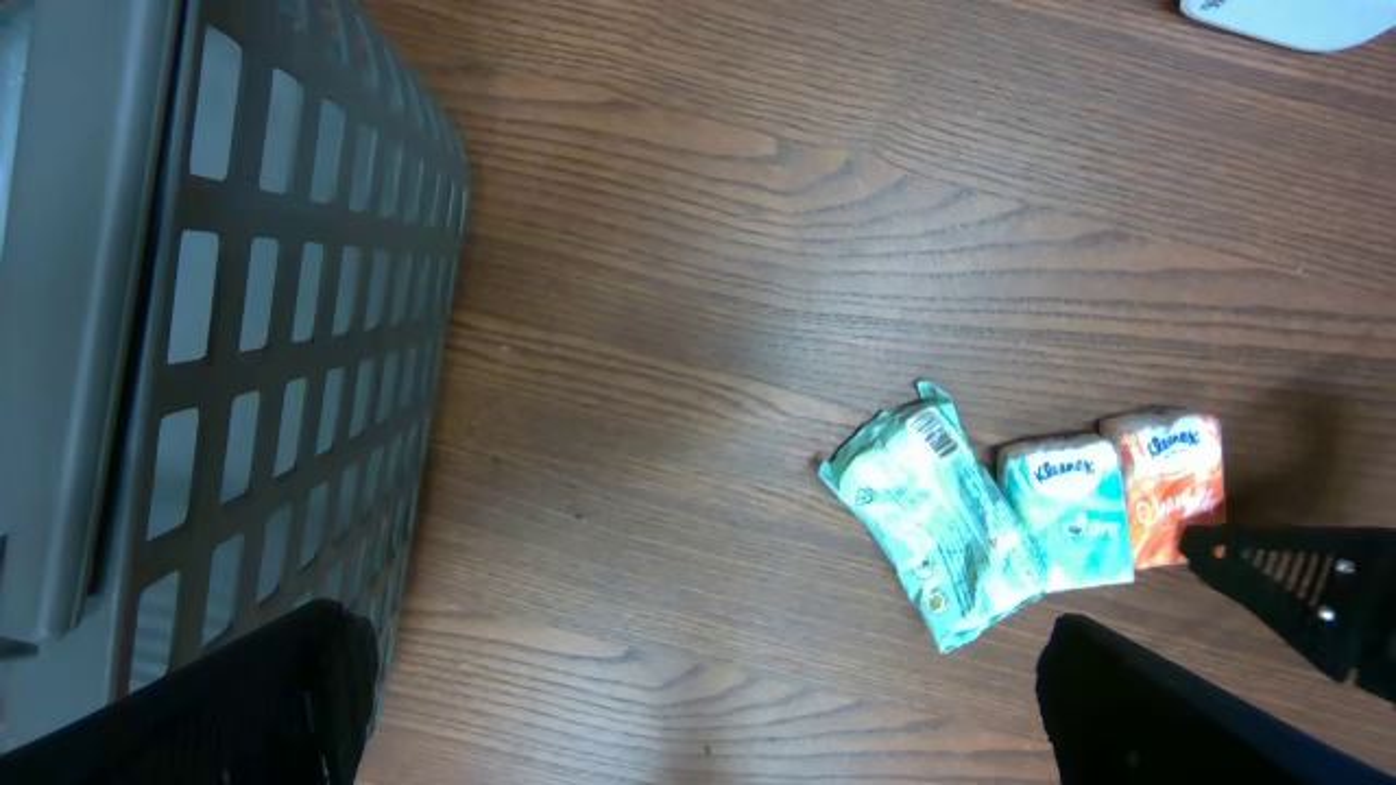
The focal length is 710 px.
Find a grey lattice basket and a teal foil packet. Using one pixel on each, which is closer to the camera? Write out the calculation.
Grey lattice basket: pixel (284, 273), depth ~ 16.7 cm
Teal foil packet: pixel (904, 472), depth ~ 35.7 cm
Depths: 16.7 < 35.7
Closer to the camera: grey lattice basket
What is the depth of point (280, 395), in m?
0.178
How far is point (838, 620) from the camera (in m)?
0.393
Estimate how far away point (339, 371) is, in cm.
21.3
